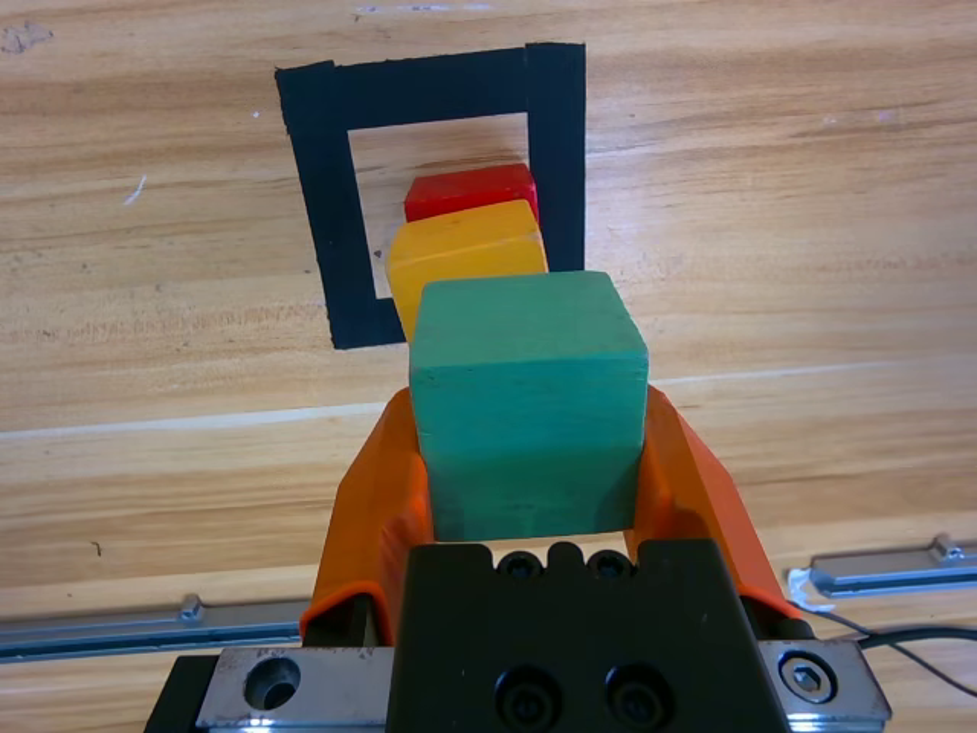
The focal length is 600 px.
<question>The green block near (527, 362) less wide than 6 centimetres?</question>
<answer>Yes.</answer>
